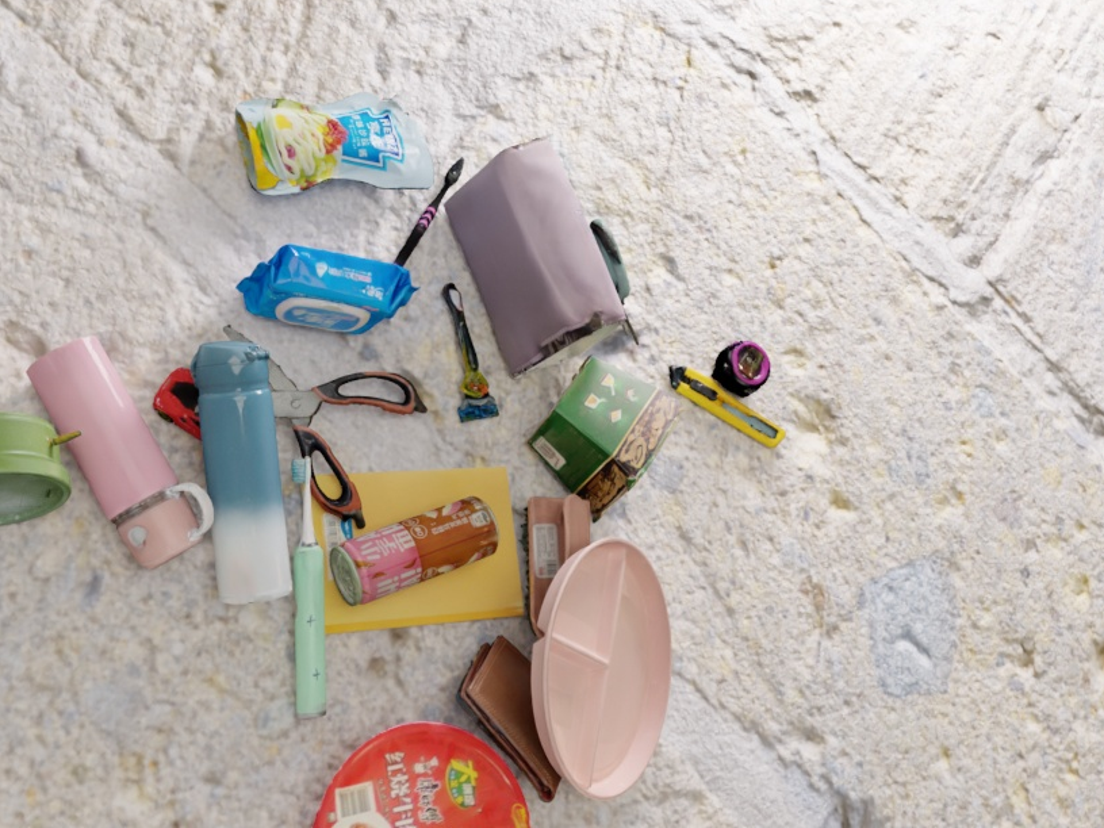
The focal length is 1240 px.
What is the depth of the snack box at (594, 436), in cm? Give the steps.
Edge pixels: (645, 379), (567, 489)
Actual size across the view ≈ 13.1 cm
Size in the image = √((645 − 567)² + (489 − 379)²) = 135 px
Distance from the camera = focal length × actual size / size in the image = 1240 × 13.1 / 135 = 120.3 cm
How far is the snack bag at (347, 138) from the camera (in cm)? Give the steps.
Edge pixels: (241, 147), (425, 141)
Actual size across the view ≈ 18.2 cm
Size in the image = √((425 − 241)² + (147 − 141)²) = 184 px
Distance from the camera = focal length × actual size / size in the image = 1240 × 18.2 / 184 = 122.7 cm
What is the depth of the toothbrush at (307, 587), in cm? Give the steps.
Edge pixels: (306, 457), (311, 718)
Actual size across the view ≈ 22.6 cm
Size in the image = √((311 − 306)² + (718 − 457)²) = 261 px
Distance from the camera = focal length × actual size / size in the image = 1240 × 22.6 / 261 = 107.4 cm
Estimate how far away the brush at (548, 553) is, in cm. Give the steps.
Edge pixels: (537, 496), (537, 636)
Actual size across the view ≈ 13.1 cm
Size in the image = 636 − 496 = 140 px
Distance from the camera = focal length × actual size / size in the image = 1240 × 13.1 / 140 = 116.0 cm
